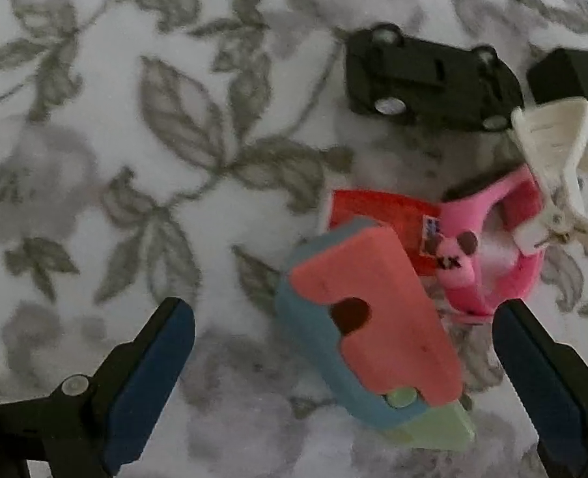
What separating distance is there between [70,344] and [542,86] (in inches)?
9.04

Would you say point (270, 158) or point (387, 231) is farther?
point (270, 158)

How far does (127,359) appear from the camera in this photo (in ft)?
0.278

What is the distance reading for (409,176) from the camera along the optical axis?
147 mm

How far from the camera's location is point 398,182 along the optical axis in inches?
5.78

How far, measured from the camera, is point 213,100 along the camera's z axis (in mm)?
145

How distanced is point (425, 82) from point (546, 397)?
106 millimetres

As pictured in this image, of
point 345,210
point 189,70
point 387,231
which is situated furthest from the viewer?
point 189,70

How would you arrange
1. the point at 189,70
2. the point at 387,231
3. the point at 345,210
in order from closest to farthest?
the point at 387,231
the point at 345,210
the point at 189,70

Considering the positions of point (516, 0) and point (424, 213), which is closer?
point (424, 213)

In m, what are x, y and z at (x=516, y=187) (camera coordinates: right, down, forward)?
(0.078, -0.017, 0.124)

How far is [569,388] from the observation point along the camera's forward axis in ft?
0.213

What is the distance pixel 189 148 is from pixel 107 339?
7.8 cm

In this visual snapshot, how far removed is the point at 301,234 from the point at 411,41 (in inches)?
3.25

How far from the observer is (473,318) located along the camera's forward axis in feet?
0.390

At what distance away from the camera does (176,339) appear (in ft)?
0.339

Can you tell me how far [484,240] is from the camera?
0.131 m

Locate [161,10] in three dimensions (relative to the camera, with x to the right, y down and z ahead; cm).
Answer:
(-6.1, -9.7, 14.8)

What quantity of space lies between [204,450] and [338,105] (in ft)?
0.467

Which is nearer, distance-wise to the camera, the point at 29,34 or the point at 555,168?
the point at 555,168

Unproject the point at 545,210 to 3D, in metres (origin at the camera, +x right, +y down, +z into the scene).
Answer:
(0.081, -0.008, 0.110)

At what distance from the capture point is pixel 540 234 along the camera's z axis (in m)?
0.117

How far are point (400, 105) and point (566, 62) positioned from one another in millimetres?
86
